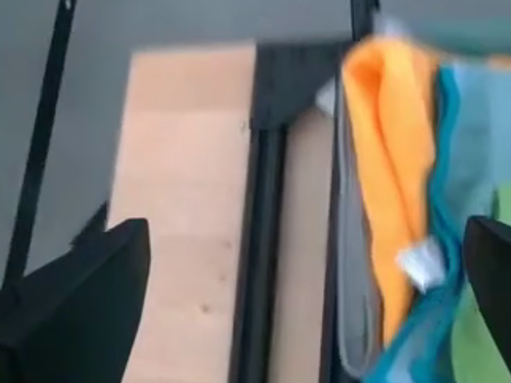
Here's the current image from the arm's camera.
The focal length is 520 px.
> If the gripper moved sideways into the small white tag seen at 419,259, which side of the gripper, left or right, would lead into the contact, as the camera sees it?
right
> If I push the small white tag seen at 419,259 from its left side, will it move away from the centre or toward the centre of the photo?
away from the centre
